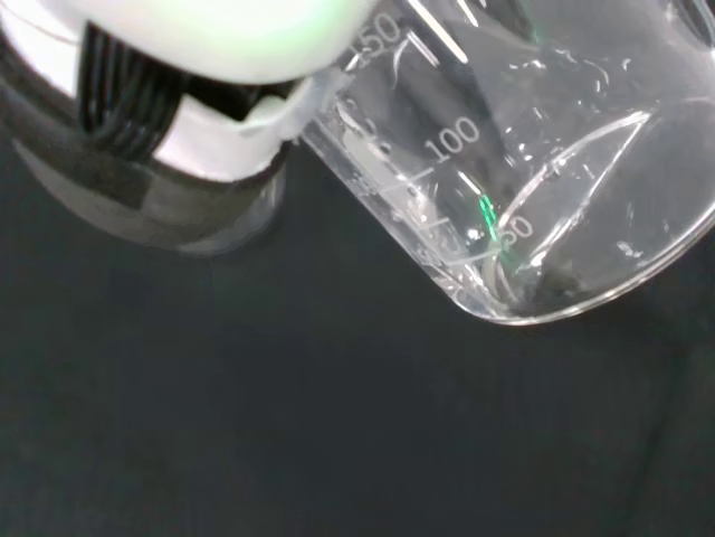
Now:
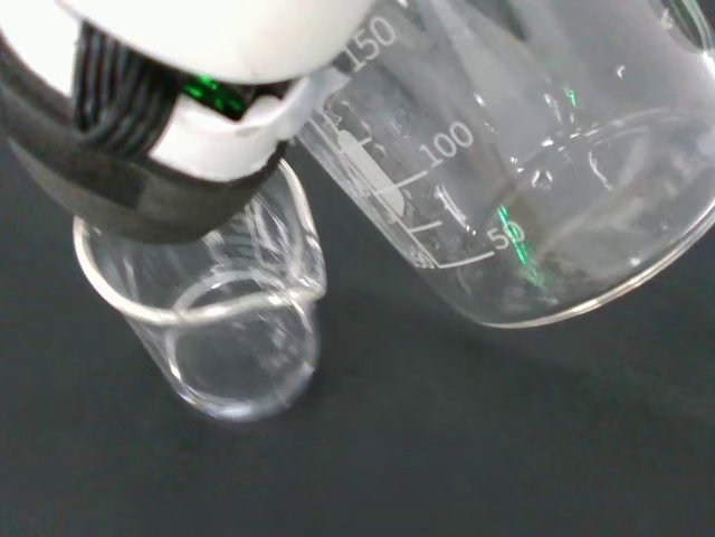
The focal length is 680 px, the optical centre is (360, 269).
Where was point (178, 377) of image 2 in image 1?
hidden
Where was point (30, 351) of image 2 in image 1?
out of view
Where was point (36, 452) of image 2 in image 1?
out of view
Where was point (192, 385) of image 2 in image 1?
hidden
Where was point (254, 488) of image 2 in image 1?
[212, 310]
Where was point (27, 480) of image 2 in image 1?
out of view
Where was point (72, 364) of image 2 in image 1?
[15, 156]
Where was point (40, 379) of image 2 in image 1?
out of view
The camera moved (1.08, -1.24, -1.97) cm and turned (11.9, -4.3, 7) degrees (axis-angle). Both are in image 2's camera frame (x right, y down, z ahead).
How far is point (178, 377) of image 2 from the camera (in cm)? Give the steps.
Same point in image 1: hidden, so can't triangulate
Estimated depth ≈ 28.3 cm
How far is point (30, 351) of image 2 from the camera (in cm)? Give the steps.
Same point in image 1: out of view, so can't triangulate
Estimated depth ≈ 28.7 cm
